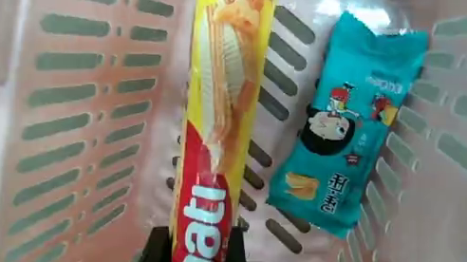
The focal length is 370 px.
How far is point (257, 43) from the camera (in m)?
0.105
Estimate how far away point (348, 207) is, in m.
0.224
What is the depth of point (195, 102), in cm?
11.0
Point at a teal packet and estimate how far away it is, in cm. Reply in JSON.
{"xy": [371, 69], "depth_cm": 20.6}
